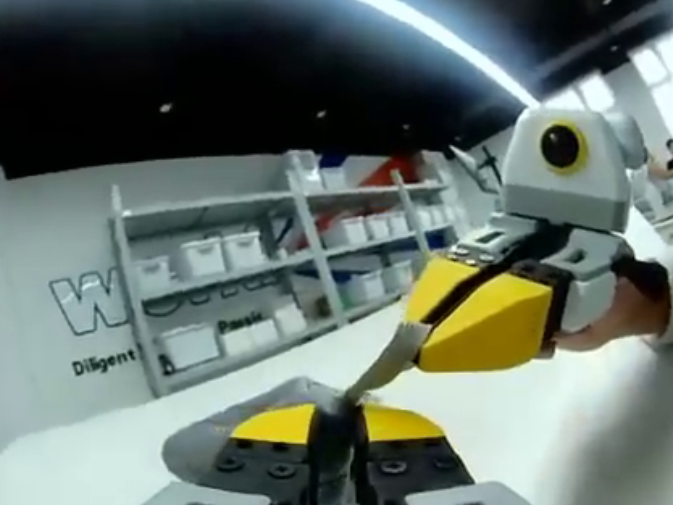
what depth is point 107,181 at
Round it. About 2.5 metres
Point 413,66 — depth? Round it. About 3.2 metres
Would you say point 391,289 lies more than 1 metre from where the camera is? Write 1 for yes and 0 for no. 1
